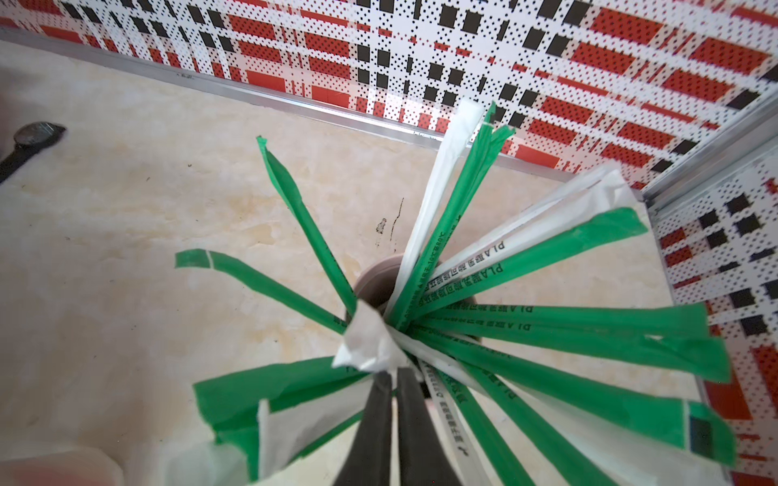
Ignoring left-right and up-down, how far ahead of the fingers along the tool axis is the straws at pixel (547, 332)?
Options: 40 millimeters | 20 millimeters

40 millimeters

How far sideways must you move the gripper to be aligned with the straws at pixel (547, 332)?
Options: 77 millimeters right | 77 millimeters left

77 millimeters right

